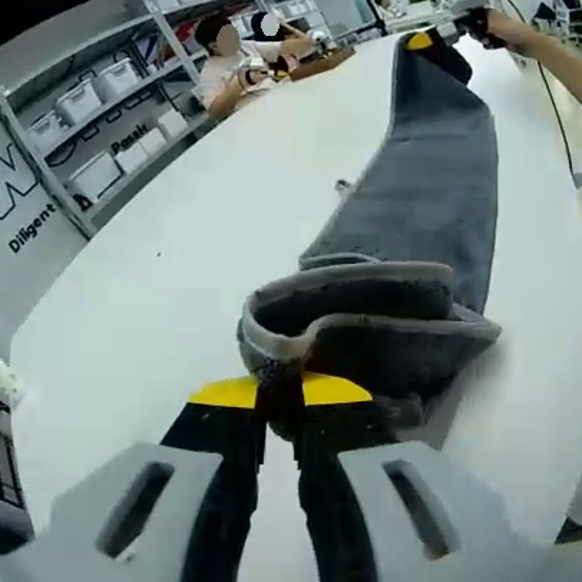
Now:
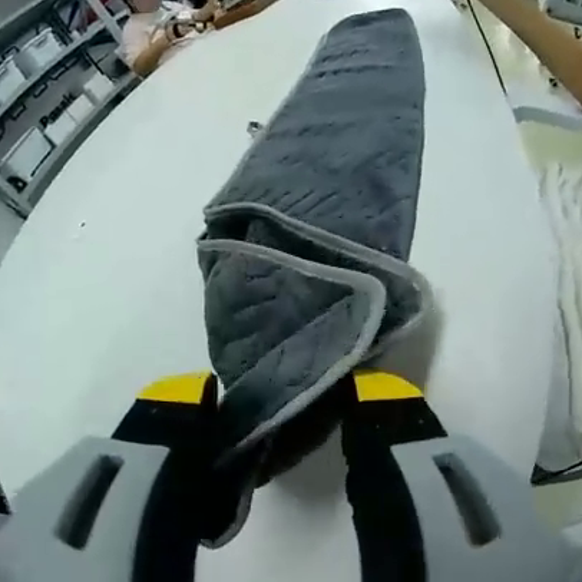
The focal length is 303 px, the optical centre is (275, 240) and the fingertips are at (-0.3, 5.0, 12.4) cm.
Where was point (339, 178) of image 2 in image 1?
[423, 241]
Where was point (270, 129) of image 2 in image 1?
[358, 189]
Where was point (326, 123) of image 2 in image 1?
[410, 188]
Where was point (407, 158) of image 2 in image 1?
[484, 225]
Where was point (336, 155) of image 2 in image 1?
[420, 219]
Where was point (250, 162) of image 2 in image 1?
[340, 219]
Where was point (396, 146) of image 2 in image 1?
[473, 214]
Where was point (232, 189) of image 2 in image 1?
[324, 243]
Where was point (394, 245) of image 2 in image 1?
[471, 305]
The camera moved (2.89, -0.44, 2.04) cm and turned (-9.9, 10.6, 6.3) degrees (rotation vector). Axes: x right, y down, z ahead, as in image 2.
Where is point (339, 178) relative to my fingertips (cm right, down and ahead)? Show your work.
In image 1: (423, 241)
Lens distortion: too large to triangulate
Depth ≈ 23.6 cm
Right of the camera ≈ 5.1 cm
Down from the camera ≈ -5.0 cm
From the fingertips = (right, down, depth) - fingertips = (5.1, -5.0, 23.6) - (-0.3, 5.0, 12.4) = (5.4, -10.0, 11.2) cm
Would the fingertips close on that exact spot? no
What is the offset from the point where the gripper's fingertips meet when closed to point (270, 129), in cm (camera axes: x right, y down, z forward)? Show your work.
In image 1: (358, 189)
Lens distortion: too large to triangulate
Depth ≈ 32.1 cm
Right of the camera ≈ -0.5 cm
Down from the camera ≈ -12.3 cm
From the fingertips = (right, down, depth) - fingertips = (-0.5, -12.3, 32.1) - (-0.3, 5.0, 12.4) = (-0.2, -17.3, 19.7) cm
Would the fingertips close on that exact spot? no
